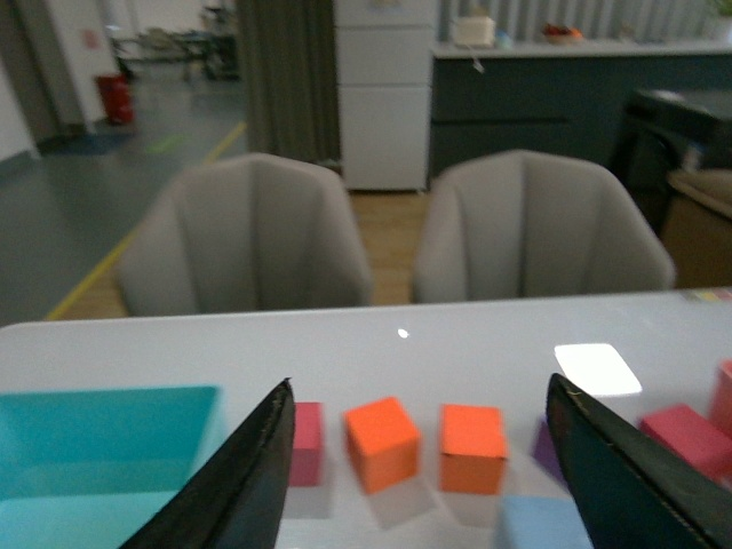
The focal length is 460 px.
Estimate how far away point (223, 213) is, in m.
0.909
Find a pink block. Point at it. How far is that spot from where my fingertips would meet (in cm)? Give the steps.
Where the fingertips would meet: at (405, 377), depth ≈ 10.2 cm
Pink block: at (305, 466), depth ≈ 43.9 cm
Ahead = object depth - fingertip depth = 43.9 - 10.2 = 33.7 cm
Right of the fingertips ≈ -6.6 cm
Down from the fingertips ≈ 15.7 cm
Total distance = √(ahead² + right² + down²) = √(33.7² + (-6.6)² + 15.7²) = 37.8 cm
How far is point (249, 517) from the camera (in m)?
0.074
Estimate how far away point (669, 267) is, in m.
0.796
